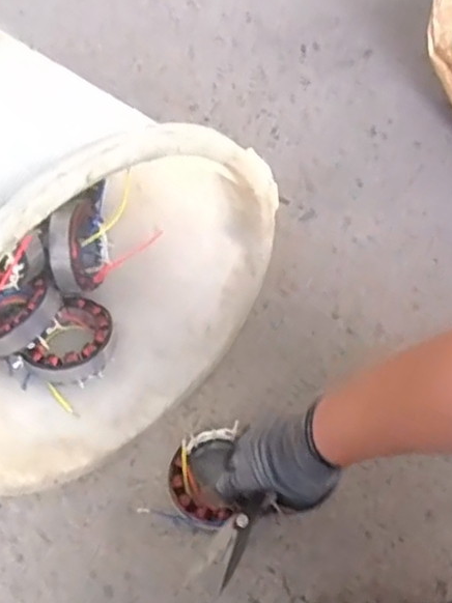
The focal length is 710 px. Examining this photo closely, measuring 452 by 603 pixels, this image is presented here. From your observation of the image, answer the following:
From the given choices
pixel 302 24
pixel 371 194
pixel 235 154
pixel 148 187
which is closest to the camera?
pixel 235 154

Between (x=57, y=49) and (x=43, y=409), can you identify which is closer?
(x=43, y=409)

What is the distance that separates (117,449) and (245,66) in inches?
27.11

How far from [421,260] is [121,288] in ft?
1.382

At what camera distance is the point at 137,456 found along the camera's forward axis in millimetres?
841

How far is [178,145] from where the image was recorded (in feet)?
1.983

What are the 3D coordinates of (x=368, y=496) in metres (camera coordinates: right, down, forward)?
(0.167, 0.230, 0.814)

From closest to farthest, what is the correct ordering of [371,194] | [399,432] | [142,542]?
[399,432] < [142,542] < [371,194]

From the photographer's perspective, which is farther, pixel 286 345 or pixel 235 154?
pixel 286 345

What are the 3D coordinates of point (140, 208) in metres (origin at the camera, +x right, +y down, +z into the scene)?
(-0.108, -0.117, 0.910)

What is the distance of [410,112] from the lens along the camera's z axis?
1.116 metres

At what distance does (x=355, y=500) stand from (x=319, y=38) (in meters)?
0.811

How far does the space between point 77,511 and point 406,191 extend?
635 mm

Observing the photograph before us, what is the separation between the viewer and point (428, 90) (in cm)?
113.9

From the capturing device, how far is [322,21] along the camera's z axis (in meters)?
1.262

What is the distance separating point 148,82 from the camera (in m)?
1.206

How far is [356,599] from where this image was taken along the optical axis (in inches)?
29.56

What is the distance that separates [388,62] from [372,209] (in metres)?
0.327

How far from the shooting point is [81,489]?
0.821 metres

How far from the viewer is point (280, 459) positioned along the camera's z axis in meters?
0.669

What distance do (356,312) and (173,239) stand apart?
0.257 meters

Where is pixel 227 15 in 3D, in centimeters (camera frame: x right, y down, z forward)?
(0.4, -49.7, 125.1)

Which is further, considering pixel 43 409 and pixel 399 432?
pixel 43 409
